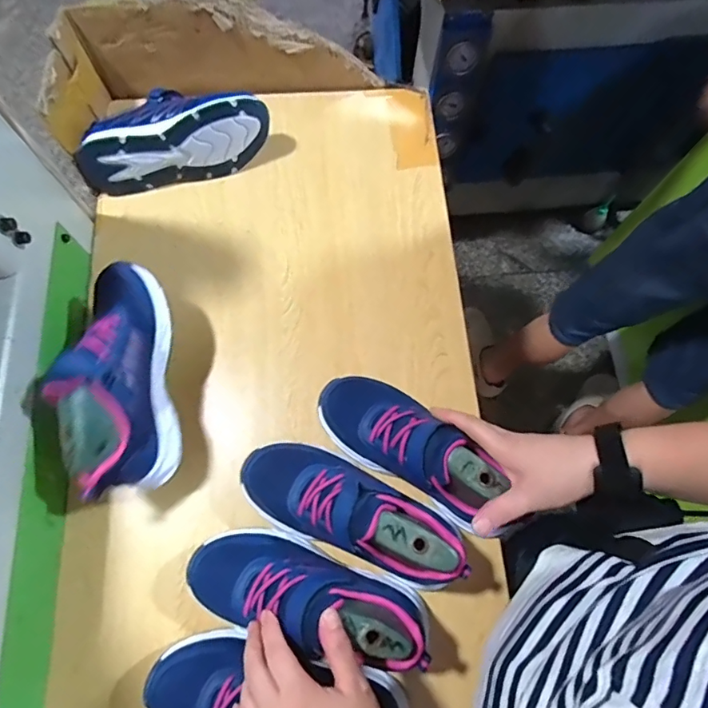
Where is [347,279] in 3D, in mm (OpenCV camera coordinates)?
(-9, -96, 637)

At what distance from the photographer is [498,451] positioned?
18.35 inches

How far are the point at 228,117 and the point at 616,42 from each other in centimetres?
85.8

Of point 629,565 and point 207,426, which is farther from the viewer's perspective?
point 207,426

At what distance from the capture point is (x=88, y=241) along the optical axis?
25.11 inches

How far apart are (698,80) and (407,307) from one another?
97.4 centimetres

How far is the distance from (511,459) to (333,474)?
0.172 metres

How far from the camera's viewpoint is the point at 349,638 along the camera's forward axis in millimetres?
417

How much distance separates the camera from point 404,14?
1184 millimetres

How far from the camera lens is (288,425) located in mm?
575

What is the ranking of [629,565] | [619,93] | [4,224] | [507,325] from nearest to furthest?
[629,565]
[4,224]
[619,93]
[507,325]

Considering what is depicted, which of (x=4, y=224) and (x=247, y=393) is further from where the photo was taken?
(x=247, y=393)

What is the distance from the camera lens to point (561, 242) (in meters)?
1.471

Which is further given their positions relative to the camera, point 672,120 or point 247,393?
point 672,120

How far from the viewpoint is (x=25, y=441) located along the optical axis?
477 millimetres

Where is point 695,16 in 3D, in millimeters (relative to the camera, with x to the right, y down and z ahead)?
(632, -625, 914)

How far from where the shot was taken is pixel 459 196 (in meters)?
1.348

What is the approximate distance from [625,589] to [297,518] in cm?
29.1

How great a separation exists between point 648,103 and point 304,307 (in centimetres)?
104.4

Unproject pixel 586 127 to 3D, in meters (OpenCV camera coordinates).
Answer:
(0.566, -0.552, 1.203)

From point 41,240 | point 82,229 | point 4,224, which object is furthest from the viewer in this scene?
point 82,229

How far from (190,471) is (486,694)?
359mm

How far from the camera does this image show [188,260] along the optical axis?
25.19 inches
